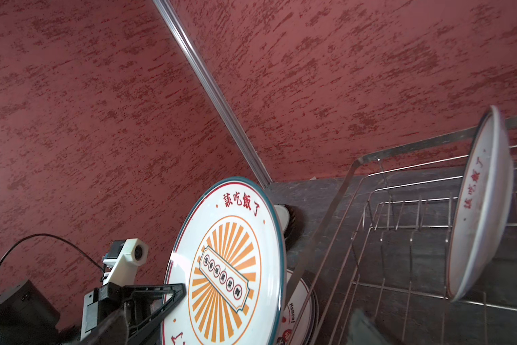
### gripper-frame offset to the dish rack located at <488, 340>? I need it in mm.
248 right, 130 down and 74 forward

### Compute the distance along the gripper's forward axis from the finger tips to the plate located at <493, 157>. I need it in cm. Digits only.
9.6

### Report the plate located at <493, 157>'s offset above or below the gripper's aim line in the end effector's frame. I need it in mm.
34 up

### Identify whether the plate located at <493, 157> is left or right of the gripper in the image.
right

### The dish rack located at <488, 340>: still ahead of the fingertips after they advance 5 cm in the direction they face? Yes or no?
Yes.

